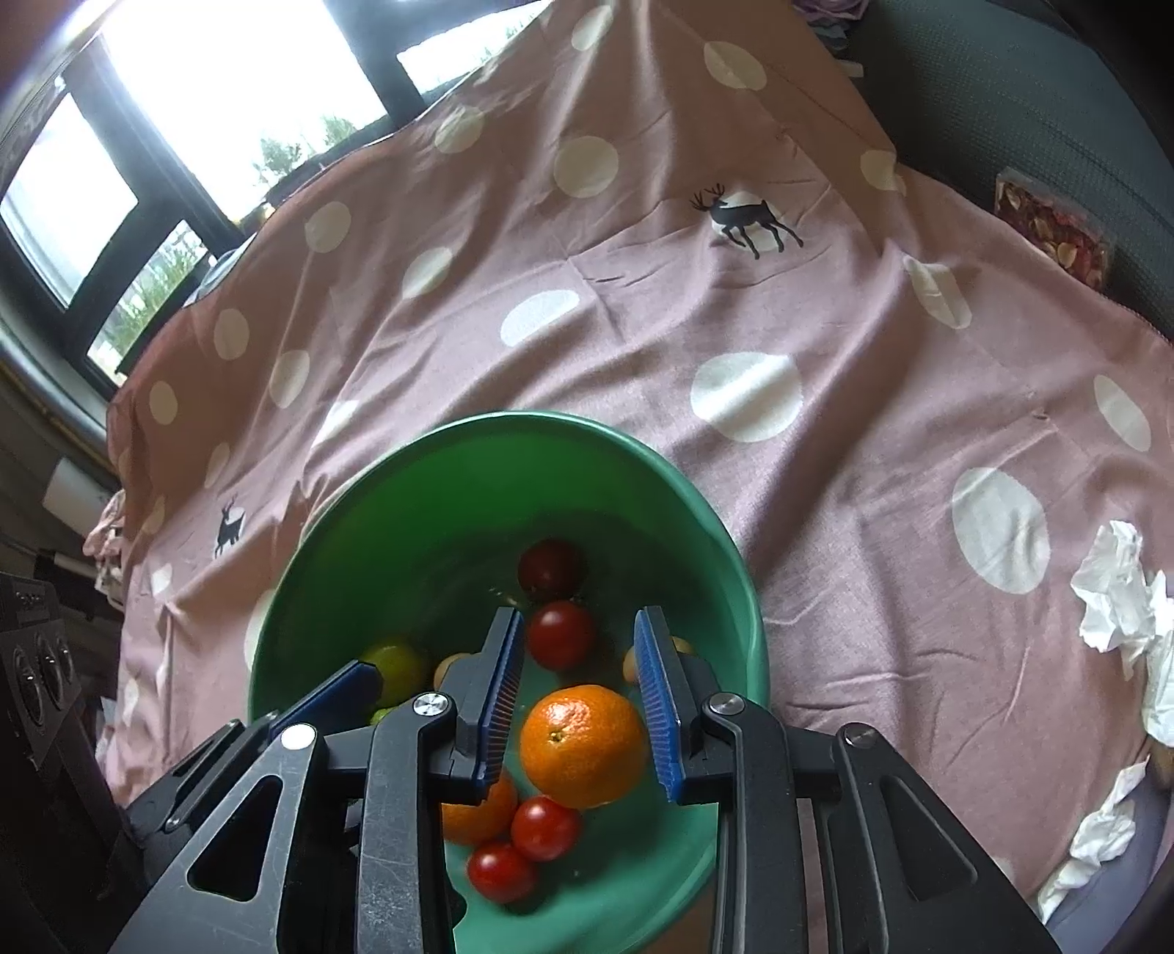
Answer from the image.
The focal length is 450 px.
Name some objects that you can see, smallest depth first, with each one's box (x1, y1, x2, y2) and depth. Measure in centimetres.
red cherry tomato: [467, 842, 536, 904], 12.4 cm
red cherry tomato: [510, 795, 583, 862], 13.3 cm
red cherry tomato: [525, 600, 596, 671], 17.2 cm
green lime: [360, 644, 429, 707], 18.8 cm
red cherry tomato: [517, 539, 586, 602], 19.4 cm
green plastic bowl: [249, 412, 768, 954], 21.0 cm

